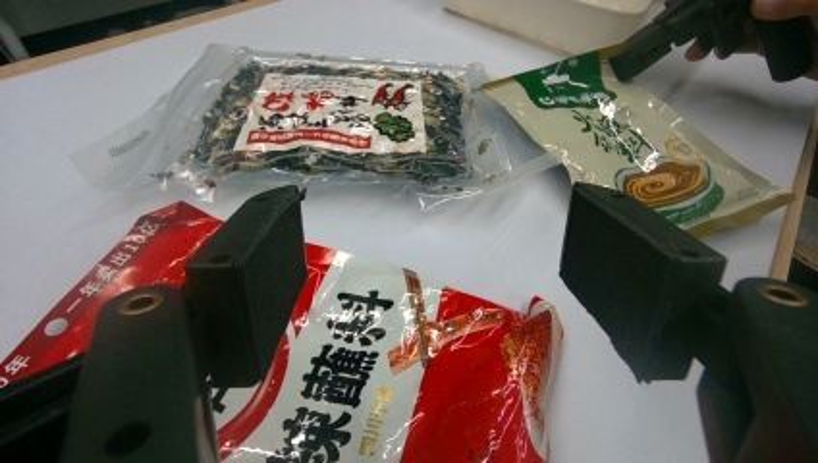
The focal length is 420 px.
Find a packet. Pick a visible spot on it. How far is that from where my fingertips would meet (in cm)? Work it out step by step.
Where the fingertips would meet: at (427, 214), depth ~ 10.8 cm
Packet: at (626, 145), depth ~ 28.7 cm
Ahead = object depth - fingertip depth = 28.7 - 10.8 = 17.9 cm
Right of the fingertips ~ 14.5 cm
Down from the fingertips ~ -5.5 cm
Total distance = sqrt(ahead**2 + right**2 + down**2) = sqrt(17.9**2 + 14.5**2 + (-5.5)**2) = 23.7 cm
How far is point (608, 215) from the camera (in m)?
0.09
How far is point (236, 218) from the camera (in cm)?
9.0
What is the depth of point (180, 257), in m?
0.20
